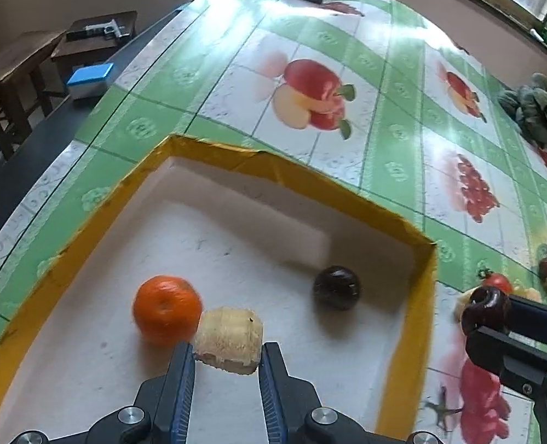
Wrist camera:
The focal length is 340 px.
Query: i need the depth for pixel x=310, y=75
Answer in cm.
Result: From the look of it, pixel x=310, y=75 is 29.8 cm from the camera.
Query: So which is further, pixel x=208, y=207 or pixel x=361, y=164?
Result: For pixel x=208, y=207 versus pixel x=361, y=164, the deeper object is pixel x=361, y=164.
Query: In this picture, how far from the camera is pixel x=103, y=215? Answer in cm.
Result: The distance from the camera to pixel x=103, y=215 is 16.9 cm.
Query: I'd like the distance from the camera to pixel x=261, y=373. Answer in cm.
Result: From the look of it, pixel x=261, y=373 is 10.3 cm from the camera.
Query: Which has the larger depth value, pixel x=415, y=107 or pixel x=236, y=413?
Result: Of pixel x=415, y=107 and pixel x=236, y=413, the one farther from the camera is pixel x=415, y=107.
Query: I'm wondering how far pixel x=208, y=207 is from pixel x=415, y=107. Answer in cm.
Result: From pixel x=415, y=107 to pixel x=208, y=207 it is 27.3 cm.
